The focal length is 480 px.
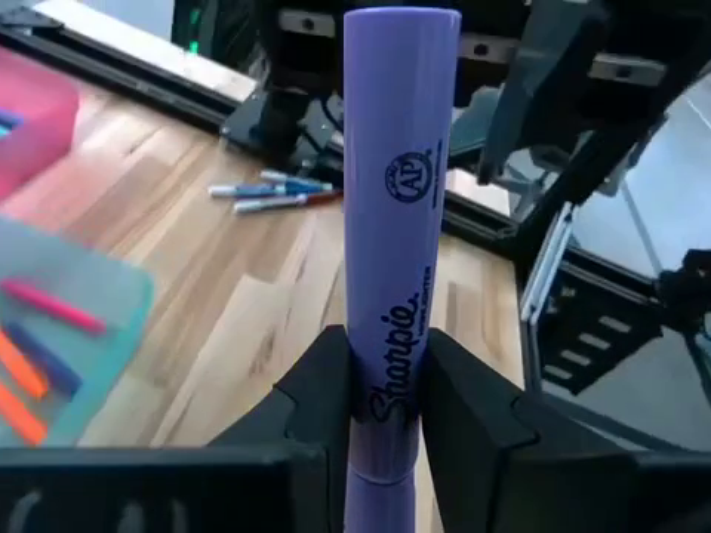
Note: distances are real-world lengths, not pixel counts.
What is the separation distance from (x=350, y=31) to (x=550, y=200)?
57.4cm

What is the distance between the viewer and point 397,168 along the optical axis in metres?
0.079

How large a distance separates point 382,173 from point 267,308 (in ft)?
1.289

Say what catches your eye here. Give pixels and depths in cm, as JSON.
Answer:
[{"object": "purple marker", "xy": [391, 222], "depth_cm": 8.2}]

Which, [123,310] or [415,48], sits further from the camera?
[123,310]

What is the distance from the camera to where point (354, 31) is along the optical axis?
0.242 ft

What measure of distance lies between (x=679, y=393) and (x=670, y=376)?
0.219 ft

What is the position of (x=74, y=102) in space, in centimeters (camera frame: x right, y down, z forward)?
(-28.0, -16.3, 47.1)

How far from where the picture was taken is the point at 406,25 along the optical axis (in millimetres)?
70

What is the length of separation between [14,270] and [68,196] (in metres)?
0.117

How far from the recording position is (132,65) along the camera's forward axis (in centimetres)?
62.9

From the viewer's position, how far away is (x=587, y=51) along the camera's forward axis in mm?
190

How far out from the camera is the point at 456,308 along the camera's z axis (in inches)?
21.70

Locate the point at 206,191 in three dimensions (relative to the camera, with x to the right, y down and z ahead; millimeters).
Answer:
(-168, -84, 539)

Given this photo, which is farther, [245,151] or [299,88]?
[245,151]

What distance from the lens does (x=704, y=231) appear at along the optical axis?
2.705 m

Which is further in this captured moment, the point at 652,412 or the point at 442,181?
the point at 652,412

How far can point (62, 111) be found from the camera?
1.514 ft
